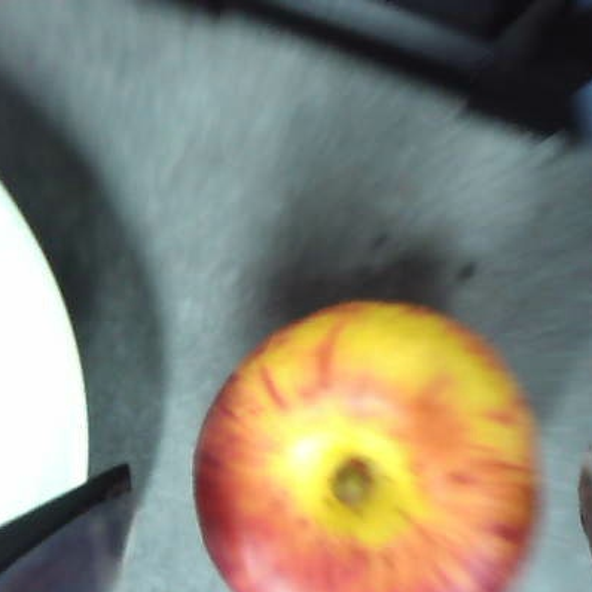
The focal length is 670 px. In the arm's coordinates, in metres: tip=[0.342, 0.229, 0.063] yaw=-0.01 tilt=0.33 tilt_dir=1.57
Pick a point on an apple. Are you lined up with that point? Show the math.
Apple: pixel (369, 472)
Spot straight below the gripper: (362, 484)
Offset right in the image: about 0.001 m
Offset up in the image: about 0.004 m
Image right, in the arm's axes = (cos(yaw), sin(yaw)) = (cos(-0.01), sin(-0.01)) = (1.000, -0.010)
Image up, in the arm's axes = (-sin(yaw), cos(yaw)) = (0.010, 1.000)
Move = offset right * image right + offset up * image up = 0.001 * (1.000, -0.010) + 0.004 * (0.010, 1.000) = (0.001, 0.004) m
Target = tip + move = (0.342, 0.229) + (0.001, 0.004) = (0.343, 0.233) m
Distance to move = sqrt(0.001^2 + 0.004^2) = 0.004 m
Lined up (within 0.02 m)? 0.004 < 0.02, so yes
